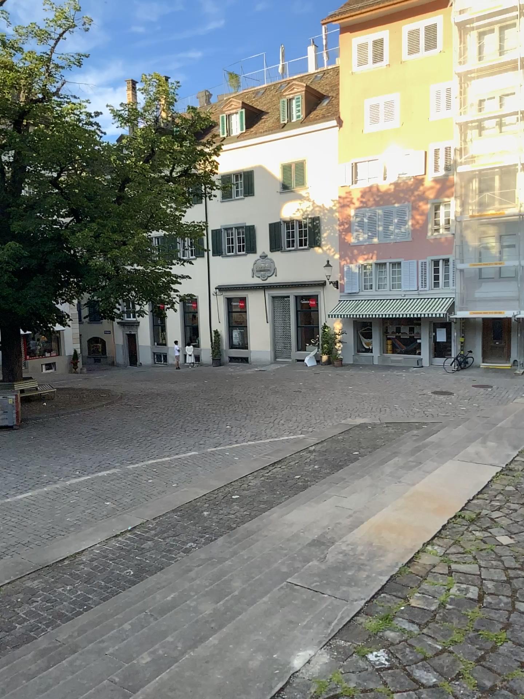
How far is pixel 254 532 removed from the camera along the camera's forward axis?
4.19 meters

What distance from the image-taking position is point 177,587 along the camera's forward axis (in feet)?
11.0

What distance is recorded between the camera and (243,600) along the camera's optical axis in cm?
250

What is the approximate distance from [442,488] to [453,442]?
48.5 inches

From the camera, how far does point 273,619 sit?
7.11ft

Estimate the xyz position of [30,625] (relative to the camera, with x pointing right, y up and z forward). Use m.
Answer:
(-1.55, -1.90, 3.89)

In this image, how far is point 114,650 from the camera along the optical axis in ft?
8.16

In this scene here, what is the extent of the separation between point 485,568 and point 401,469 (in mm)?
1844

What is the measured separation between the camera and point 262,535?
3904 millimetres

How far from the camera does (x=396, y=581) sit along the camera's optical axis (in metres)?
2.43

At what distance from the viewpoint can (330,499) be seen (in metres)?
4.34

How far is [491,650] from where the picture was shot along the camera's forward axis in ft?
6.52

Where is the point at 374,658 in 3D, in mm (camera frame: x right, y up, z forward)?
(374, -1045, 1921)

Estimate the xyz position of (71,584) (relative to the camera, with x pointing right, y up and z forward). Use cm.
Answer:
(-156, -199, 477)
